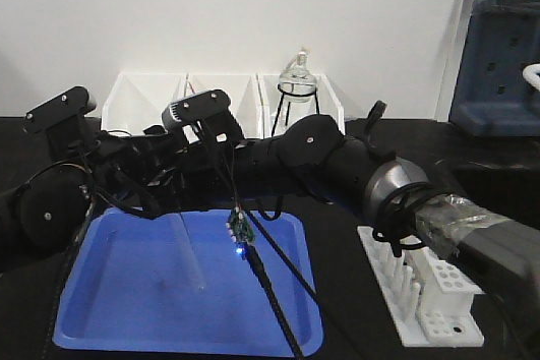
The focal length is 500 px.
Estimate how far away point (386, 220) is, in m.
0.350
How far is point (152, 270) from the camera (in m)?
0.736
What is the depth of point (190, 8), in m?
1.078
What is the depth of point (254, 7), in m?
1.077
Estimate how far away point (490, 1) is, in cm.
96.9
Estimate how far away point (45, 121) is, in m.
0.483
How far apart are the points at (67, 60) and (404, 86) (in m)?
0.771
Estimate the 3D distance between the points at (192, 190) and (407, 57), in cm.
79.2
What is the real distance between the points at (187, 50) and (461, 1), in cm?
59.3
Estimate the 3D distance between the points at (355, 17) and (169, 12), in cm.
40.3
